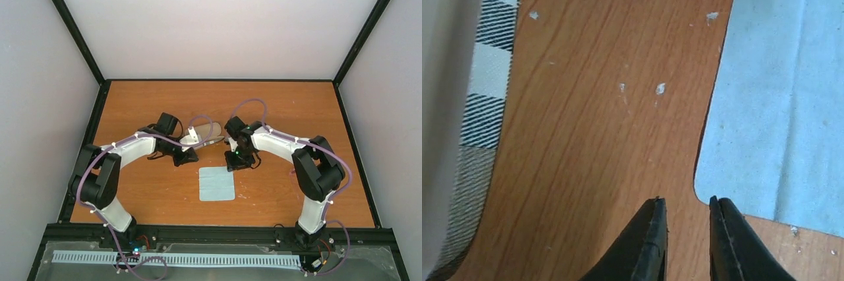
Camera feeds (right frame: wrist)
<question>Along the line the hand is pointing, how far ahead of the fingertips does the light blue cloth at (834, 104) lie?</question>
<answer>86 mm</answer>
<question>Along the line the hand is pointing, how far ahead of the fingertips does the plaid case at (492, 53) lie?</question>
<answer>32 mm</answer>
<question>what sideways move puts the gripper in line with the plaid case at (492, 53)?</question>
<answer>Left: 64 mm</answer>
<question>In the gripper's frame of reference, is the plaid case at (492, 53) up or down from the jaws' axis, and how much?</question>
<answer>Up: 39 mm</answer>
